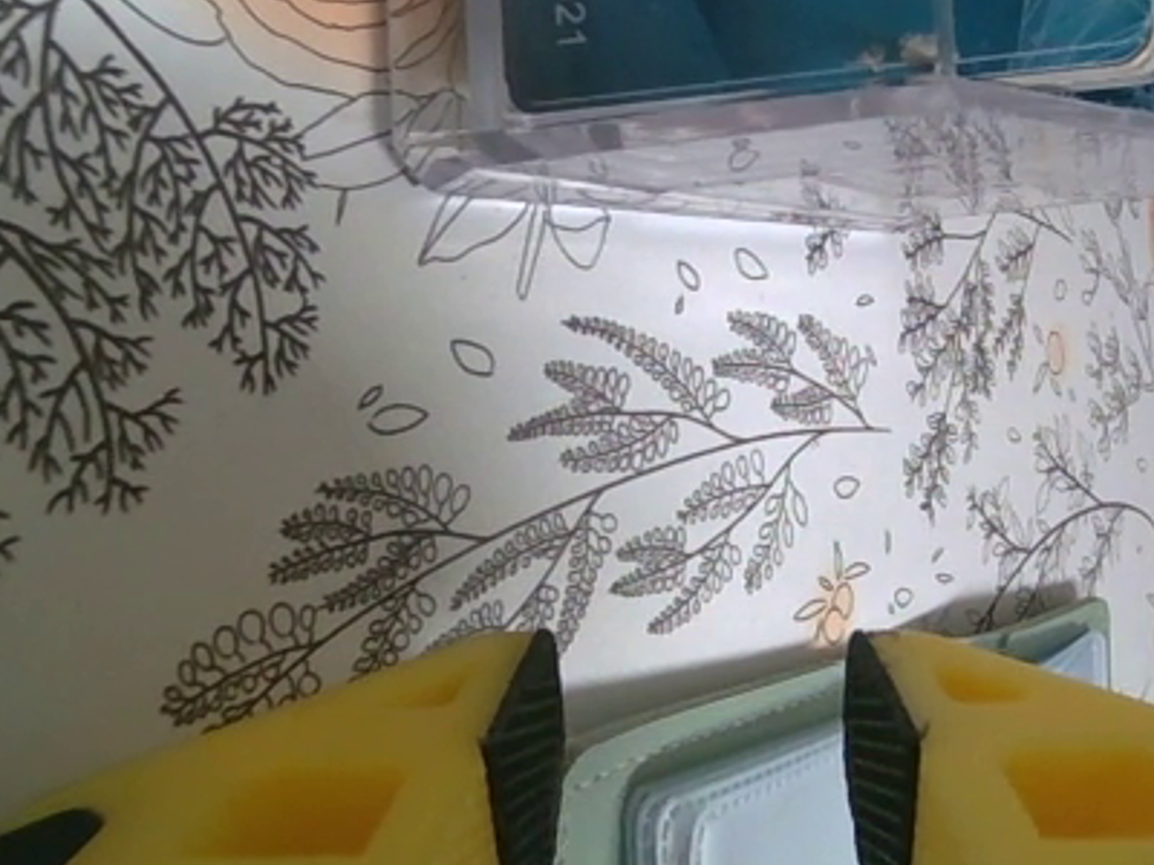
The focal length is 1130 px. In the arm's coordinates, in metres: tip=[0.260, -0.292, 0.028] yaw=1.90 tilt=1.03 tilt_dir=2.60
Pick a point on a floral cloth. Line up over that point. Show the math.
Floral cloth: pixel (160, 419)
Where the gripper would land: (515, 649)
Error right in the picture ~ -0.037 m
Error up in the picture ~ 0.023 m
Picture right, in the arm's axes = (cos(yaw), sin(yaw)) = (cos(1.90), sin(1.90)) = (-0.323, 0.946)
Picture up, in the arm's axes = (-sin(yaw), cos(yaw)) = (-0.946, -0.323)
Move = error right * picture right + error up * picture up = -0.037 * (-0.323, 0.946) + 0.023 * (-0.946, -0.323) = (-0.010, -0.042) m
New position = tip + move = (0.260, -0.292) + (-0.010, -0.042) = (0.250, -0.334) m
Distance to move = sqrt((-0.010)**2 + (-0.042)**2) = 0.043 m
Already lined up (within 0.02 m)? 0.043 >= 0.02, so no
